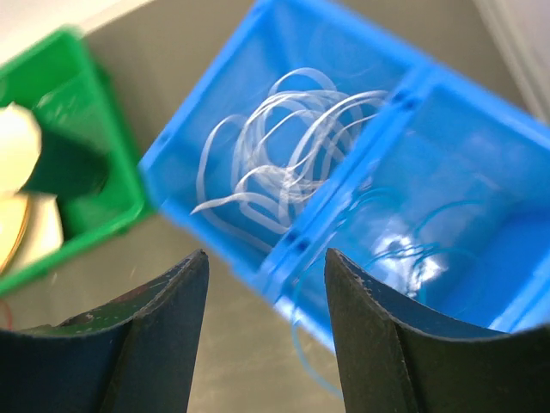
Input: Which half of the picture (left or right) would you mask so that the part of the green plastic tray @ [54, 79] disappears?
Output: left
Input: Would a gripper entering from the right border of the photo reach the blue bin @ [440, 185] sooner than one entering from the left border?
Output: yes
